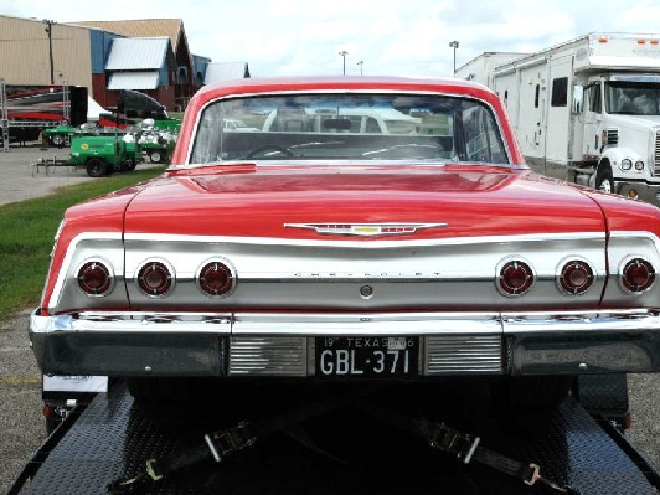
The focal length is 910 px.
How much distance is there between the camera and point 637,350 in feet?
9.10

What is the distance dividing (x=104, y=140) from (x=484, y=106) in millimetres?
23050

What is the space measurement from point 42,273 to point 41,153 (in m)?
33.8

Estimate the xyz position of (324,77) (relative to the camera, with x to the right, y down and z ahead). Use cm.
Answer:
(-3, -91, 491)

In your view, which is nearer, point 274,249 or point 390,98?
point 274,249

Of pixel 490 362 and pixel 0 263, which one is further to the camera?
pixel 0 263

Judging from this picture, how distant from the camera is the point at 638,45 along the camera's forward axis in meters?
16.4

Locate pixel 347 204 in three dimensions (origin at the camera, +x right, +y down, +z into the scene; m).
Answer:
(0.06, -0.13, 2.82)

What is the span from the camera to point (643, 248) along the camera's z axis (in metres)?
2.84

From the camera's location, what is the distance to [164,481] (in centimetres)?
307

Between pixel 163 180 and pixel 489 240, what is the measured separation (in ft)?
5.23

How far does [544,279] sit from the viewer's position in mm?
2790

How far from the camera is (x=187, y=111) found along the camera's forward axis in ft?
15.3

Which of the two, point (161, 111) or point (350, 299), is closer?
point (350, 299)

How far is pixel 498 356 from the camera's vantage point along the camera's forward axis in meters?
2.73

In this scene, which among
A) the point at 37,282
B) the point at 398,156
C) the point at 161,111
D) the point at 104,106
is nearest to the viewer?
the point at 398,156

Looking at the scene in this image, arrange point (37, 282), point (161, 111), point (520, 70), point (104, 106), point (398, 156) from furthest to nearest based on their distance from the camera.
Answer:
point (104, 106) → point (161, 111) → point (520, 70) → point (37, 282) → point (398, 156)

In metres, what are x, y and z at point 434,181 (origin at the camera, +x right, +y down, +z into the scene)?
(0.39, -0.25, 3.43)

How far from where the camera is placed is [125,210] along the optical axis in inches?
112

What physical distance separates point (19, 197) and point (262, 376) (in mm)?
18284

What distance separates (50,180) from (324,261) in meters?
24.1

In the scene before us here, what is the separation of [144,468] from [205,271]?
79 cm

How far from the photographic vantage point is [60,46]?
70173mm
